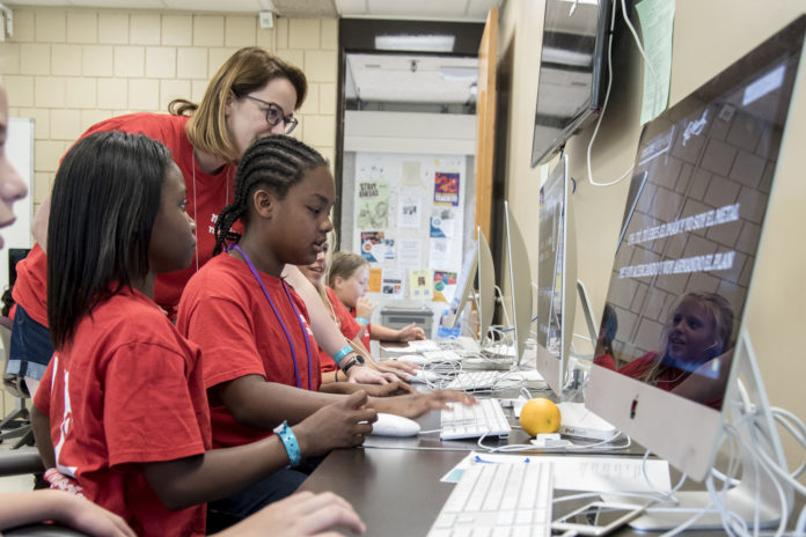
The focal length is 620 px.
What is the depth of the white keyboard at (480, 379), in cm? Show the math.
Endpoints: (448, 383), (506, 380)
Actual span ≈ 14.9 cm
Span in the image = √((506 - 448)² + (383 - 380)²) = 58 px
Depth = focal length · actual span / span in the image = 620 · 14.9 / 58 = 159.3 cm
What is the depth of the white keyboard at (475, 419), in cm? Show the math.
Endpoints: (439, 420), (506, 418)
Actual span ≈ 11.9 cm
Span in the image = √((506 - 439)² + (420 - 418)²) = 67 px
Depth = focal length · actual span / span in the image = 620 · 11.9 / 67 = 110.1 cm
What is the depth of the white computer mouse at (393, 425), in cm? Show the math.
Endpoints: (372, 424), (420, 429)
Actual span ≈ 8.2 cm
Span in the image = √((420 - 372)² + (429 - 424)²) = 48 px
Depth = focal length · actual span / span in the image = 620 · 8.2 / 48 = 105.9 cm
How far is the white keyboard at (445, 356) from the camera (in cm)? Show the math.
Endpoints: (424, 357), (461, 356)
Actual span ≈ 12.8 cm
Span in the image = √((461 - 424)² + (357 - 356)²) = 37 px
Depth = focal length · actual span / span in the image = 620 · 12.8 / 37 = 214.5 cm
